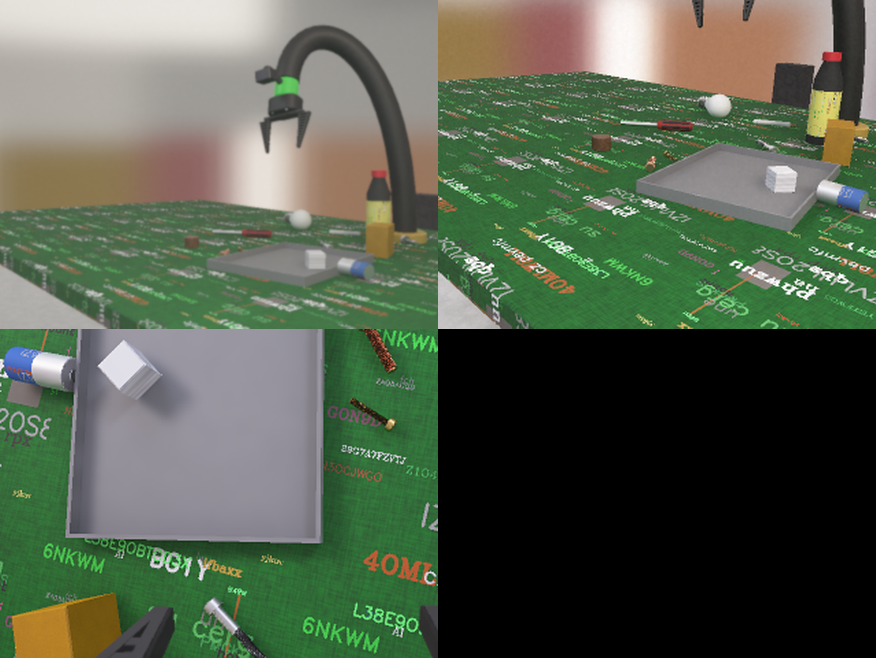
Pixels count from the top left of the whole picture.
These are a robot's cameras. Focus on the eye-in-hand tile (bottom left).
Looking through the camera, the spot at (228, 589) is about 338 millimetres away.
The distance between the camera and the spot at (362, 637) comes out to 306 millimetres.
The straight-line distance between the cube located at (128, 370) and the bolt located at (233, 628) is 192 millimetres.
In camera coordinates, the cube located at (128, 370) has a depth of 340 millimetres.
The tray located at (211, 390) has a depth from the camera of 348 millimetres.
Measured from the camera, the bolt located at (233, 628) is 324 millimetres away.
